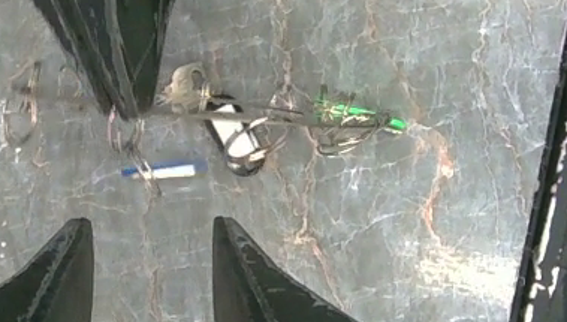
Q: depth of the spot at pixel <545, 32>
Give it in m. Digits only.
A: 0.347
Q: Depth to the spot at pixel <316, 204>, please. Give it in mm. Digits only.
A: 364
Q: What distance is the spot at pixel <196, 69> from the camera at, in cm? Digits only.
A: 36.1
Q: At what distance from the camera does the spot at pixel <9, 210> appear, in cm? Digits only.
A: 37.8
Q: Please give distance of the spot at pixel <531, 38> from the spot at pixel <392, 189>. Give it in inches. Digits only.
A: 4.0
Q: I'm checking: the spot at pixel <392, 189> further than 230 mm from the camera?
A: yep
